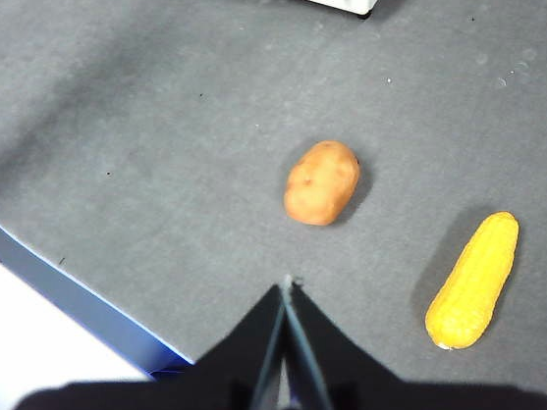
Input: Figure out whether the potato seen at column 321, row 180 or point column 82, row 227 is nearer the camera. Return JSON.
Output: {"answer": "potato seen at column 321, row 180"}
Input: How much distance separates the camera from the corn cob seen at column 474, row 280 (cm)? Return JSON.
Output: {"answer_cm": 35.6}
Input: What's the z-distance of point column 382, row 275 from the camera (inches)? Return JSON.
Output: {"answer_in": 16.3}
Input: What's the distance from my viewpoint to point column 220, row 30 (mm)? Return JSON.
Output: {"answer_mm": 594}
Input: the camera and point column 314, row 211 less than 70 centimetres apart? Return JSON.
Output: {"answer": true}
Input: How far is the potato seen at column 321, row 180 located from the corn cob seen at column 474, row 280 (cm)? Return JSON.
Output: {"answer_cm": 15.4}
